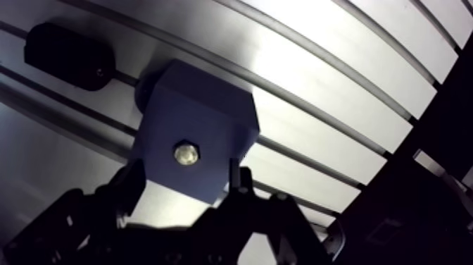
The width across the small bright metal bolt at x=186, y=153 works out to 1.7 cm.
